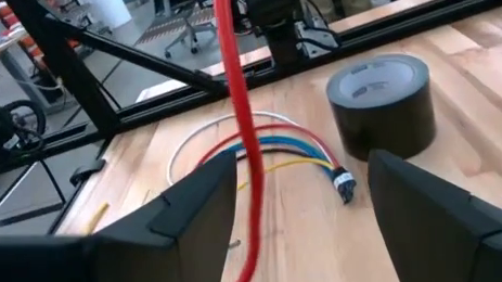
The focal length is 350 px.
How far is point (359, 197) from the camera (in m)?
0.340
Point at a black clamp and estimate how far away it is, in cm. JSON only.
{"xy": [88, 169], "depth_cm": 56.9}
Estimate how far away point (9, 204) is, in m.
2.289
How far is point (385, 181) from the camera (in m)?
0.092
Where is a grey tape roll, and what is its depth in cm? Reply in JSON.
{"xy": [378, 97], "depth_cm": 34.8}
